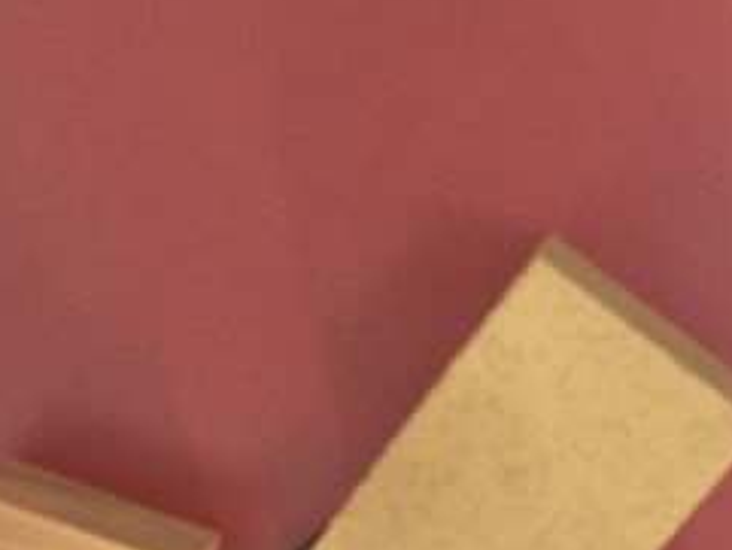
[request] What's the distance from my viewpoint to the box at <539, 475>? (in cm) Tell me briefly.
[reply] Estimated at 24.2cm.
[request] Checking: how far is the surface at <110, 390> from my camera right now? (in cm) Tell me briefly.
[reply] Around 31.5cm.
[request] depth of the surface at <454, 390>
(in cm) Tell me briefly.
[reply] About 24.4cm.
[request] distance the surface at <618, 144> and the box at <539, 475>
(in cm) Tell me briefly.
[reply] Roughly 8.9cm in a straight line.
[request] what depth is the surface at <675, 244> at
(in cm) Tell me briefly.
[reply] Around 27.0cm.
